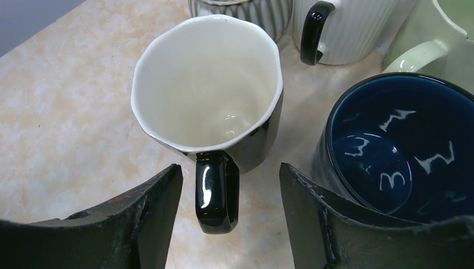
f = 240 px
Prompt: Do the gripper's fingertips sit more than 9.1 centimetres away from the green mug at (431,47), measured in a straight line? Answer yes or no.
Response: Yes.

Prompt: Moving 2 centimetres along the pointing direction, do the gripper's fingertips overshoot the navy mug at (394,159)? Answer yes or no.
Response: No.

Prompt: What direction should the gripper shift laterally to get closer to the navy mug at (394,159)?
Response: Right.

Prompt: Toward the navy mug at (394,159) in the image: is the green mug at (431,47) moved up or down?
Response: Down.

